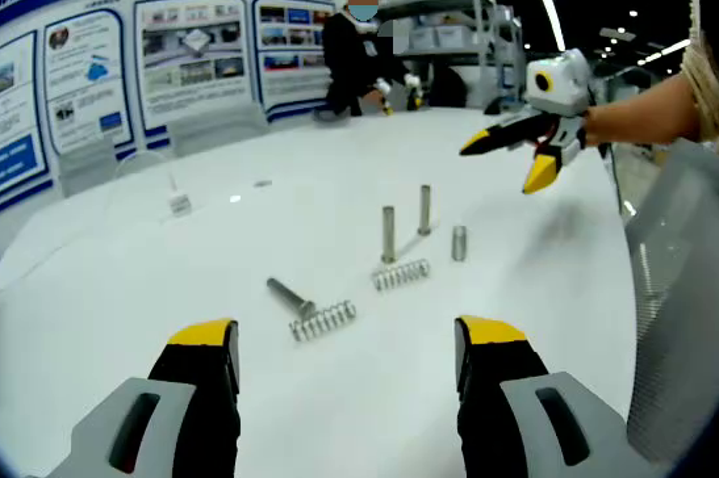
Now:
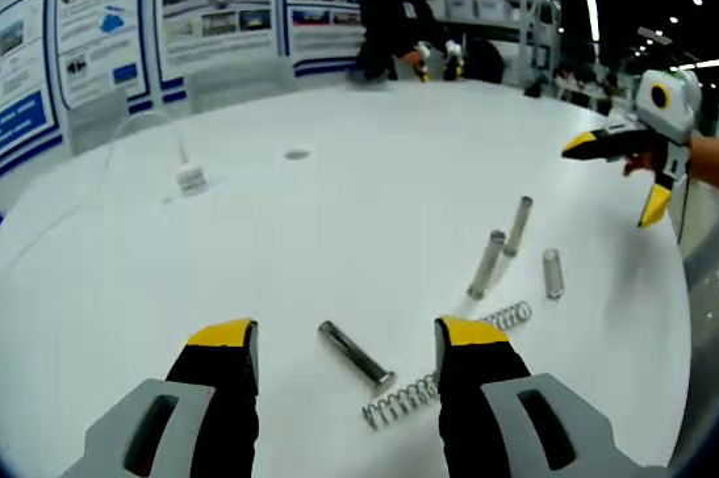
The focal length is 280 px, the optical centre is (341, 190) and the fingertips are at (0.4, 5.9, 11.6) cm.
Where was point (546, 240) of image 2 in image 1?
[461, 222]
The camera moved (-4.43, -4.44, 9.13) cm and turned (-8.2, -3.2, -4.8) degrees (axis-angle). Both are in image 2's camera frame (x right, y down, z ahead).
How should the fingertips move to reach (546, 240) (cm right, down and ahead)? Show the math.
Same point in image 1: (461, 222)
Lens distortion: too large to triangulate
Depth: about 22.9 cm
Right of the camera: about 21.1 cm
Down from the camera: about 5.2 cm
From the fingertips = (right, down, depth) - fingertips = (21.1, 5.2, 22.9) - (0.4, 5.9, 11.6) = (20.7, -0.7, 11.3) cm
If I closed now, would that point be between the fingertips? no
